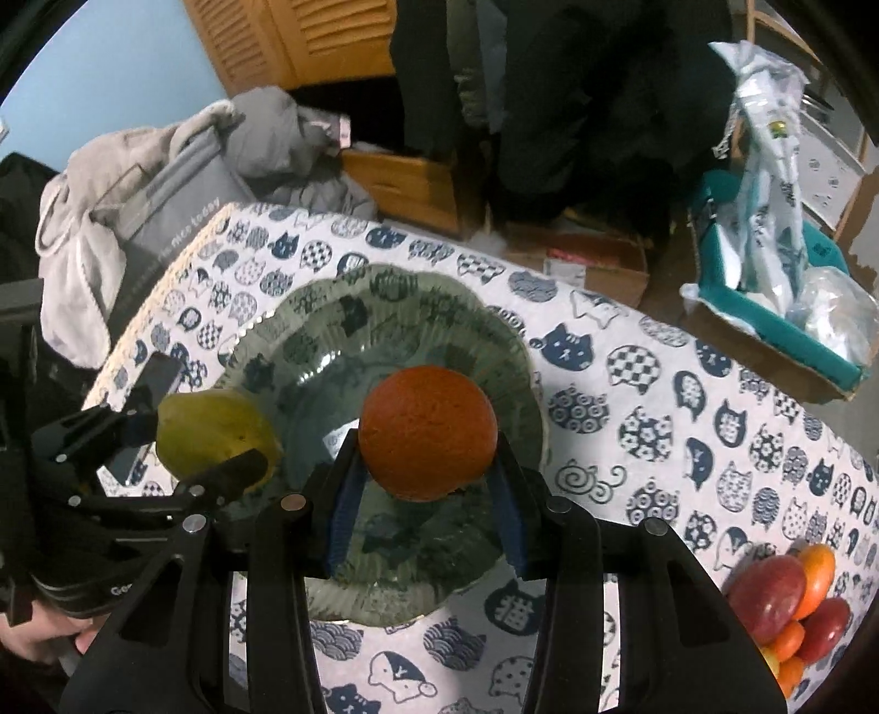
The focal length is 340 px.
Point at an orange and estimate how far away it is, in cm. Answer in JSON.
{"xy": [428, 427], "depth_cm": 9.3}
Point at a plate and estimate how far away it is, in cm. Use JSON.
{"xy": [312, 358], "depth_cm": 28.3}
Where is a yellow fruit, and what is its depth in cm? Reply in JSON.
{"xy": [209, 427], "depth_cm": 14.2}
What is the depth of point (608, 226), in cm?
58.7
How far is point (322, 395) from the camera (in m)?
0.267
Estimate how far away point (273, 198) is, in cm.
64.8
